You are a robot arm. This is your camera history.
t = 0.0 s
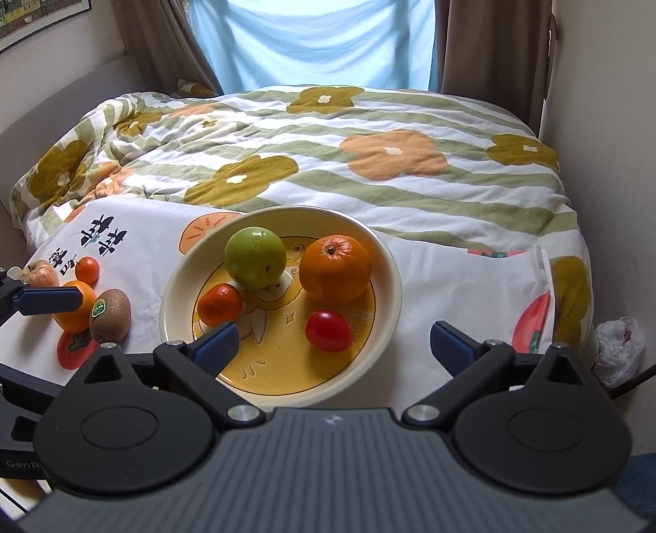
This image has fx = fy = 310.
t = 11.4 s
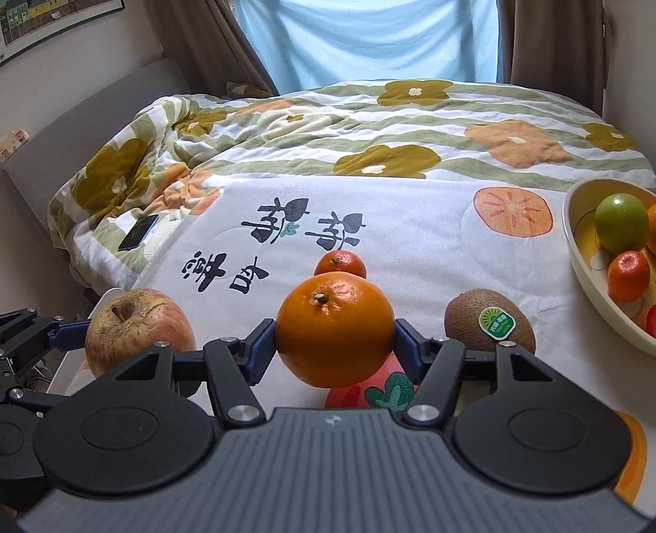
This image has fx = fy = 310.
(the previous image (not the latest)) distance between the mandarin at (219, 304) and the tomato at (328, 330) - 8.8 centimeters
